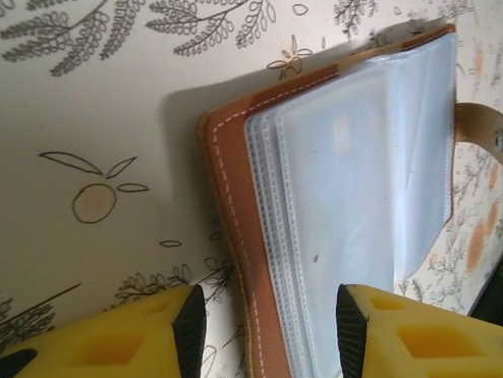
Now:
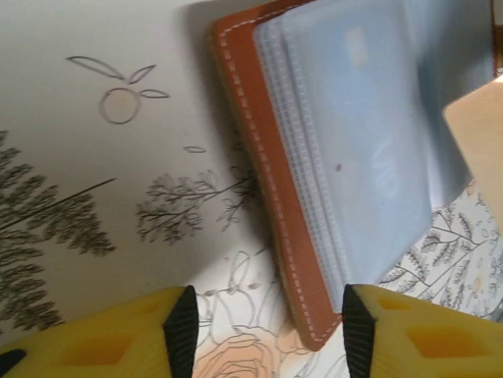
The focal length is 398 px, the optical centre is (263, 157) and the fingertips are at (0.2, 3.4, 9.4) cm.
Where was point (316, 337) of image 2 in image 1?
out of view
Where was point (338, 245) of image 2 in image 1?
[309, 336]
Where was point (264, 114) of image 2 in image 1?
[248, 209]
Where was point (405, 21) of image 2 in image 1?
[385, 109]
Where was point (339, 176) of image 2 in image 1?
[315, 267]
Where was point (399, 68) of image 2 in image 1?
[377, 155]
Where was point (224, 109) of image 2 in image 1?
[204, 200]
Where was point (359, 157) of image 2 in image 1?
[335, 244]
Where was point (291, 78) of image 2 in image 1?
[278, 172]
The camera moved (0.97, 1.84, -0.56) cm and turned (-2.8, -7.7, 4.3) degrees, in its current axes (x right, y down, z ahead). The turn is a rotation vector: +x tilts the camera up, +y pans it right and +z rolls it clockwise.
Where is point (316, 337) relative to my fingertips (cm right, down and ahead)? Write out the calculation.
Match in image 1: out of view, so can't triangulate
Depth by eye ≈ 12.3 cm
Right of the camera = (x - centre x) · depth / focal length = (316 - 263) · 12.3 / 398 = 1.6 cm
Down from the camera = (y - centre y) · depth / focal length = (337 - 157) · 12.3 / 398 = 5.6 cm
From the fingertips = (right, down, depth) - fingertips = (1.6, 5.6, 12.3) - (0.2, 3.4, 9.4) = (1.4, 2.2, 2.9) cm
Between the fingers? no
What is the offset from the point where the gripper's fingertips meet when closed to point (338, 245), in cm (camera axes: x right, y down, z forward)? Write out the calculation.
Match in image 1: (309, 336)
Lens distortion: small
Corrected for the turn = (309, 336) rotated by (2.8, 7.7, -4.3) degrees = (376, 312)
Shift in y = 312 - 245 = 67 px
Pixels from centre = 312 - 157 = 155 px
Depth = (focal length · move down - pixels from centre · move ahead) / shift = (398 · 1.84 - 155 · (-0.56)) / 67 = (732.32 - (-86.8)) / 67 = 819.12 / 67 = 12.2 cm
Right of the camera = (x - centre x) · depth / focal length = (338 - 263) · 12.2 / 398 = 2.3 cm
Down from the camera = (y - centre y) · depth / focal length = (245 - 157) · 12.2 / 398 = 2.7 cm
From the fingertips = (right, down, depth) - fingertips = (2.3, 2.7, 12.2) - (0.2, 3.4, 9.4) = (2.1, -0.7, 2.8) cm
Between the fingers? no
